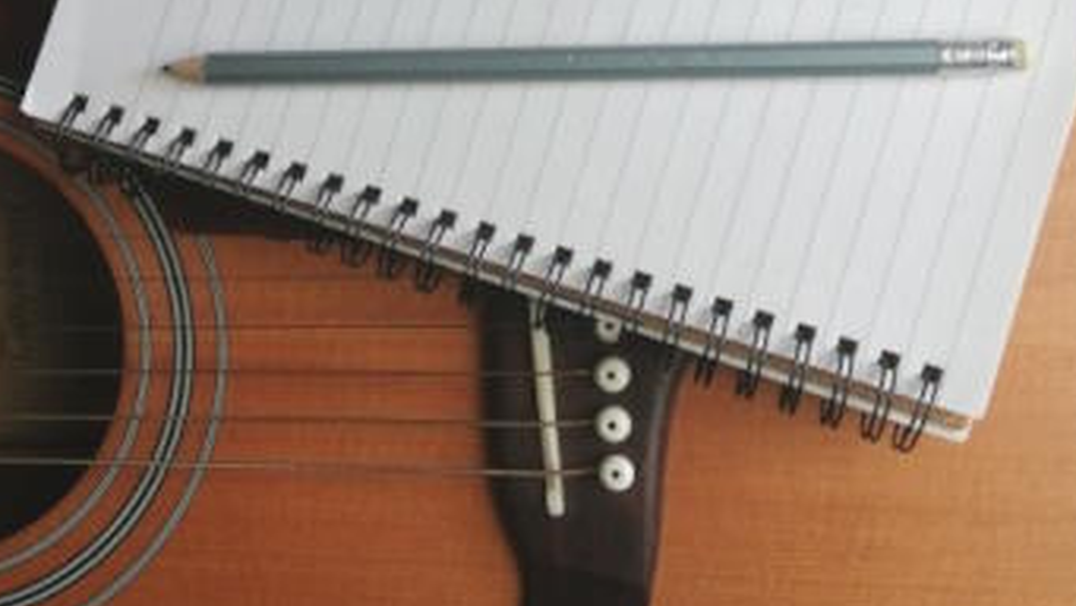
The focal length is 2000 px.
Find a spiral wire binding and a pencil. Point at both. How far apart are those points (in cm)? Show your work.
Spiral wire binding: pixel (512, 273), depth: about 42.1 cm
Pencil: pixel (601, 64), depth: about 41.5 cm
Offset across the image: about 4.7 cm
Depth offset = 42.1 - 41.5 = 0.6 cm
Total distance = sqrt(offset across the image^2 + depth offset^2) = sqrt(4.7^2 + 0.6^2) = 4.7 cm
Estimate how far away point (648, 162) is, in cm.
41.4
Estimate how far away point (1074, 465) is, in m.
0.415
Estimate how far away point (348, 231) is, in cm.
43.3
